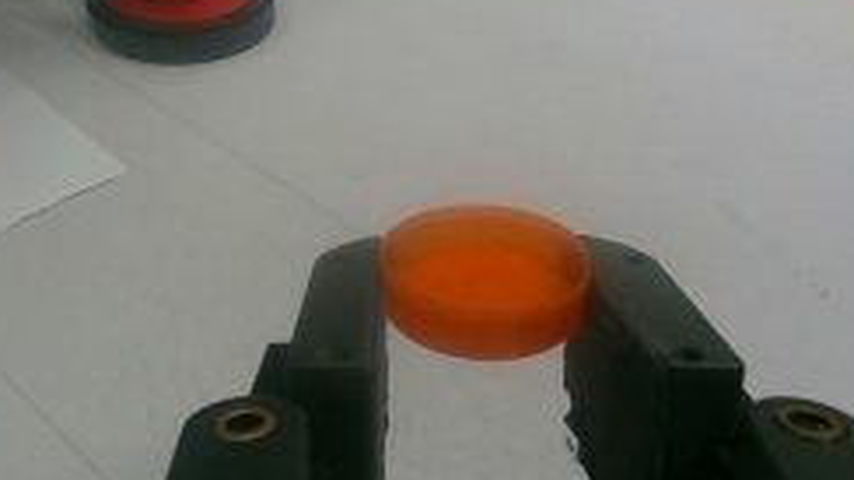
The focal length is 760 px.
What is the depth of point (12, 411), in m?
0.167
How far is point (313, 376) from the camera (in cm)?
7.4
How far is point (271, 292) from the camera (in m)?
0.197
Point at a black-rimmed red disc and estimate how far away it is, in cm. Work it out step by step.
Location: (194, 29)
Edges: (89, 7), (271, 7)
Size in pixels = 271 - 89 = 182 px
Actual size: about 6.4 cm
Distance from the camera = focal length * actual size / size in pixels = 760 * 6.4 / 182 = 26.7 cm
